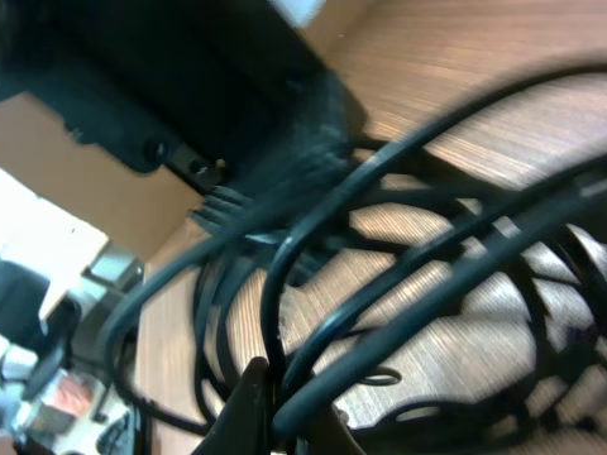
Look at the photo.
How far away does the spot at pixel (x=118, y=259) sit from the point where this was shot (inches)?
about 95.2 in
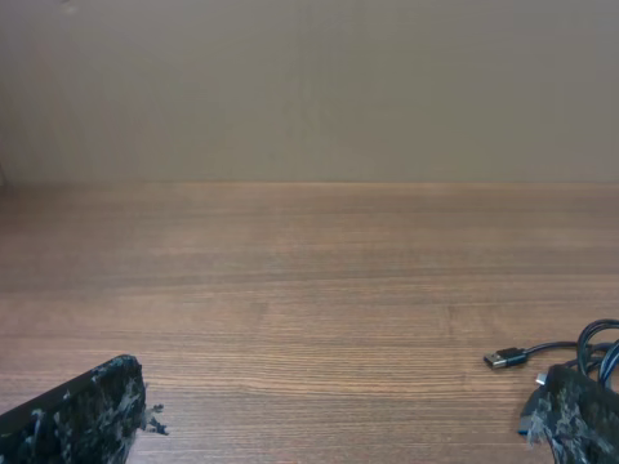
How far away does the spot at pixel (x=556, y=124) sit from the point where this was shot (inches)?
about 21.7 in
